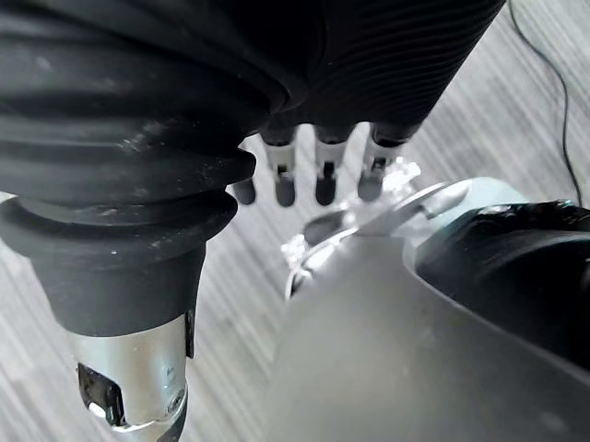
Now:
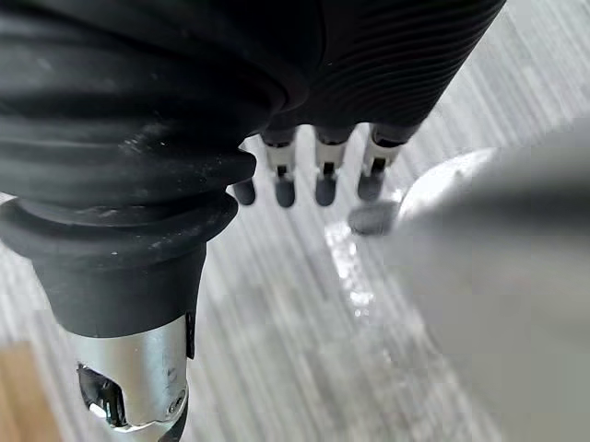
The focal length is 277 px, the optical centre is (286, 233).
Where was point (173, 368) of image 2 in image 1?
on the gripper
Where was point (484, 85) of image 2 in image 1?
hidden
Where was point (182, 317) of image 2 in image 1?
on the gripper
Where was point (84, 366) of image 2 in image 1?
on the gripper
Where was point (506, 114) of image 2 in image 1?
hidden
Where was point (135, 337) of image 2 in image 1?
on the gripper
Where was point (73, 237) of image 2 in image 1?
on the gripper
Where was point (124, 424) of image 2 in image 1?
on the gripper
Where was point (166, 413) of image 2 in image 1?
on the gripper
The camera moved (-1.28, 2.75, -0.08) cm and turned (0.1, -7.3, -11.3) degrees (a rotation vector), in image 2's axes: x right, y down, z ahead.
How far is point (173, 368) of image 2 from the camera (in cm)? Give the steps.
Match in image 1: it moves with the camera, so can't triangulate
Depth ≈ 8.1 cm
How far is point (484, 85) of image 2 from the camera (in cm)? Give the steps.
Match in image 1: hidden, so can't triangulate
Depth ≈ 57.7 cm
